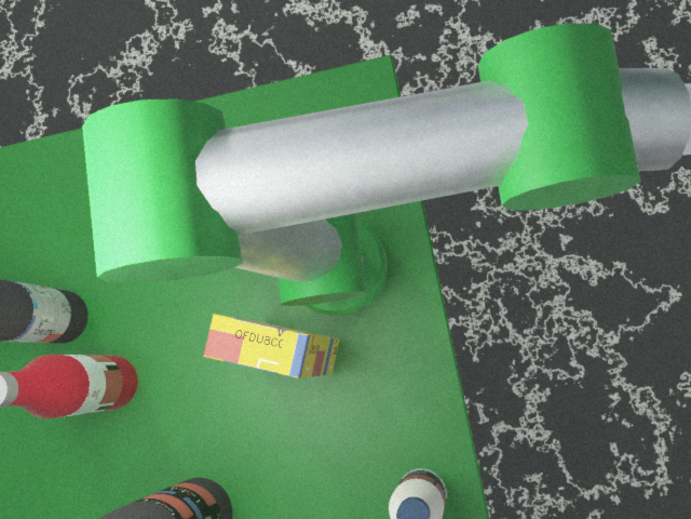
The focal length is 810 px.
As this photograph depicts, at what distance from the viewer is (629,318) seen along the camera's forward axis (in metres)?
1.575

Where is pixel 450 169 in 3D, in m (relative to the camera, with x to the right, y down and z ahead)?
(0.060, -0.051, 0.457)

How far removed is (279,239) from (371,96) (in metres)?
0.375

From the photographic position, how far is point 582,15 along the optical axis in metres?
1.662

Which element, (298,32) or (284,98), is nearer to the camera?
(284,98)

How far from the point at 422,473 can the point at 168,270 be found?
1.443 feet

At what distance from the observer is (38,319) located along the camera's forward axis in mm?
829

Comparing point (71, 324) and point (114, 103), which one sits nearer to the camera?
point (71, 324)

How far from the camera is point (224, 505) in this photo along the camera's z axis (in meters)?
0.857

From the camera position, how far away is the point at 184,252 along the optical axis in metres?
0.438

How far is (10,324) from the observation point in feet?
2.591

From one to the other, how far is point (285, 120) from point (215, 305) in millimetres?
473

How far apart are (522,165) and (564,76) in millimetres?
54

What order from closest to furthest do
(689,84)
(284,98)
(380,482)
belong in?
1. (689,84)
2. (380,482)
3. (284,98)

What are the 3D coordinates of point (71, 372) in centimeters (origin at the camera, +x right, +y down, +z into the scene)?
(-25.8, 10.6, 77.6)

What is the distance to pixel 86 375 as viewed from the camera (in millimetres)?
799

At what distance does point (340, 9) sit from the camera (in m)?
1.747
